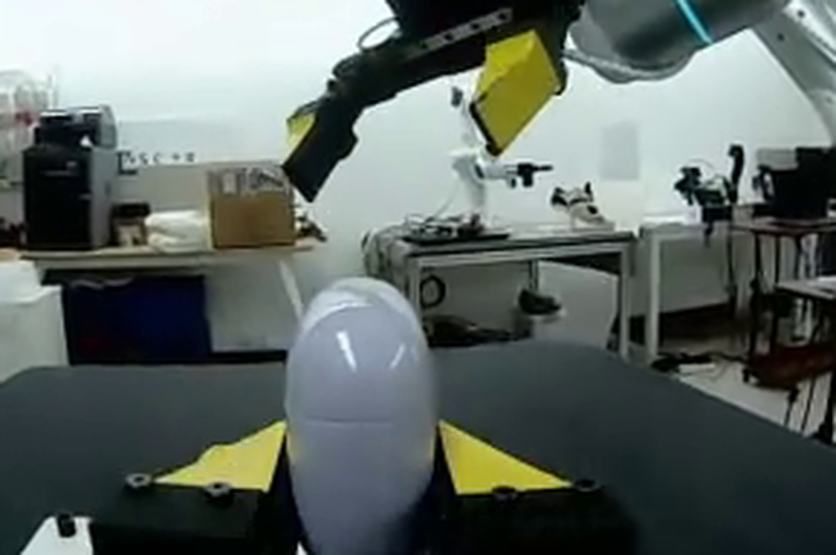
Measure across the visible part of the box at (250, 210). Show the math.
Real span ≈ 34.1 cm
Edge pixels: (247, 163), (254, 246)
Apparent span = √((254 - 247)² + (246 - 163)²) = 83 px
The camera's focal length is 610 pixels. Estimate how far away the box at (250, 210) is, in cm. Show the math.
Depth = focal length · real span / apparent span = 610 · 34.1 / 83 = 250.6 cm
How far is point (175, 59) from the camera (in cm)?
300.6
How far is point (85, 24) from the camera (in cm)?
297.9
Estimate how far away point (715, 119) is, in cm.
324.9
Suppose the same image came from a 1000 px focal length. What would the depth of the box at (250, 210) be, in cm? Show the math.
Depth = focal length · real span / apparent span = 1000 · 34.1 / 83 = 410.8 cm
